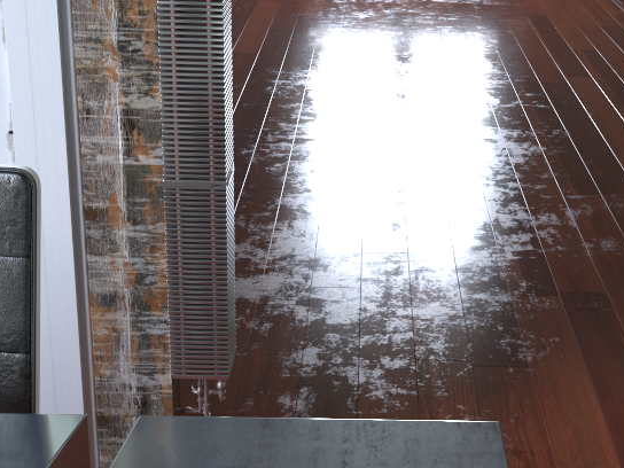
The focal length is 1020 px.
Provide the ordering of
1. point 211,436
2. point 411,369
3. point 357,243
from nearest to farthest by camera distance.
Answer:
point 211,436
point 411,369
point 357,243

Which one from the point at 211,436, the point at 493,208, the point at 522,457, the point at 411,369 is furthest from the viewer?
the point at 493,208

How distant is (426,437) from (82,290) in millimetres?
974

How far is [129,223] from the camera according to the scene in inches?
76.4

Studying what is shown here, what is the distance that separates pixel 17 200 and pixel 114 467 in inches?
14.0

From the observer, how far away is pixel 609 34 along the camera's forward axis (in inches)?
230

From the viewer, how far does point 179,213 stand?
1.89 m

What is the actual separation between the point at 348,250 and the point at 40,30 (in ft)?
5.20

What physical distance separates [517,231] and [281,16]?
3.23 meters

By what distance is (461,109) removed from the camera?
4507 mm

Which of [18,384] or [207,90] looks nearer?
[18,384]

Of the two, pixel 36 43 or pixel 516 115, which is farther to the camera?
pixel 516 115

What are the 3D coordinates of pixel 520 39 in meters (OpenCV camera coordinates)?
(1.20, -1.11, 5.71)

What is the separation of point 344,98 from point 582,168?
125cm

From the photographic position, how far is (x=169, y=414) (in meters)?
2.11

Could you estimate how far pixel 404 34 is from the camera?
5.77 meters

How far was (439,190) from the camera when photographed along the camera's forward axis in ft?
11.9

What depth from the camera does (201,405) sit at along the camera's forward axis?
6.85ft

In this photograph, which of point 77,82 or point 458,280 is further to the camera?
point 458,280

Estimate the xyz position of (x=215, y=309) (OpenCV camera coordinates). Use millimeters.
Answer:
(-180, 138, 1965)

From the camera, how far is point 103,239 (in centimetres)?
196

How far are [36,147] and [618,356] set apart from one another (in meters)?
1.57

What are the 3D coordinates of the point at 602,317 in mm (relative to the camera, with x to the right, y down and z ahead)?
(808, 232, 2820)
